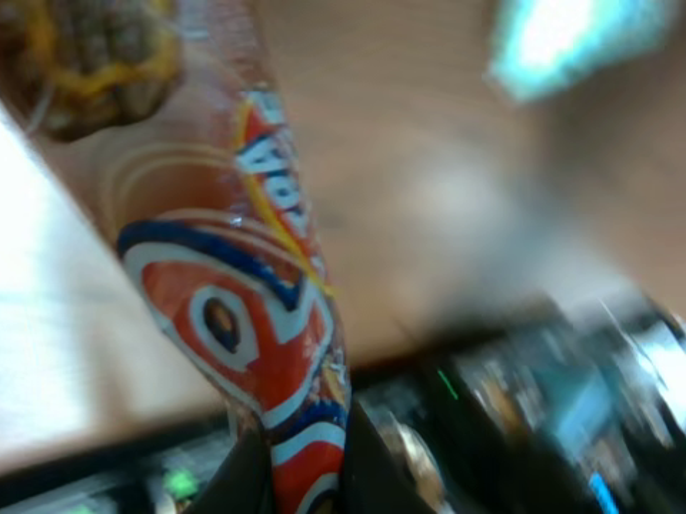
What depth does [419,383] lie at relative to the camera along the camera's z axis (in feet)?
1.323

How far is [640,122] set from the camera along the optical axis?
1.177 ft

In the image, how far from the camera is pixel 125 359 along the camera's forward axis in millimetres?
226

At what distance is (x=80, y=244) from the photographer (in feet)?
0.549

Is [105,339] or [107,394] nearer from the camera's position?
[105,339]

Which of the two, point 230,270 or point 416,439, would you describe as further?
point 416,439

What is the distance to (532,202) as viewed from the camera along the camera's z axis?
13.92 inches

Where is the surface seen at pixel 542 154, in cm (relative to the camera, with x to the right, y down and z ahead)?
(12.8, -6.6, 31.2)

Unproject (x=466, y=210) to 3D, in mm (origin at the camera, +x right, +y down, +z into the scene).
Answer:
(79, -30, 309)

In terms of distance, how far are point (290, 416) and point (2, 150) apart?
0.415ft

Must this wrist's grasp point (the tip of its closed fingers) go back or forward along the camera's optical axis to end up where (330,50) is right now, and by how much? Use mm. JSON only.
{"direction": "forward", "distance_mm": 76}

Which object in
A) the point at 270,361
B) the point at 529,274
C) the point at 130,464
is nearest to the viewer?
the point at 270,361

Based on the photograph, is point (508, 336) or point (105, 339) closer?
point (105, 339)

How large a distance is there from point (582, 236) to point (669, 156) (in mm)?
99

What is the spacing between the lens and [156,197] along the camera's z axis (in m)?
0.070

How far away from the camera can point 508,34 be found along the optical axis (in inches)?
8.56

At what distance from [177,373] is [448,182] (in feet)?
0.627

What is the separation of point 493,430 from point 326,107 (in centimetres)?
27.9

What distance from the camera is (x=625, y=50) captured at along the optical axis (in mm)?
280

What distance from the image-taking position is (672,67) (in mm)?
326

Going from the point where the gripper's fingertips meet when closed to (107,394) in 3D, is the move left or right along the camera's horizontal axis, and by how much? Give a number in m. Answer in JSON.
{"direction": "left", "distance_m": 0.117}

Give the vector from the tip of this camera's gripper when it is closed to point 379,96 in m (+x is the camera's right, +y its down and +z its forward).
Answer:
(0.025, -0.102, 0.105)

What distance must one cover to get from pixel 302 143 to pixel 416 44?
0.061 metres

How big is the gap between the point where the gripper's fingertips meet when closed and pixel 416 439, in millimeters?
316

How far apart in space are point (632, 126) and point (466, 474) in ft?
0.923

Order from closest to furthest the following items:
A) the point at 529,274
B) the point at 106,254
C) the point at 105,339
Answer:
the point at 106,254, the point at 105,339, the point at 529,274

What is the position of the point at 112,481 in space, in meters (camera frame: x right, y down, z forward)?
(-0.143, 0.140, 0.274)
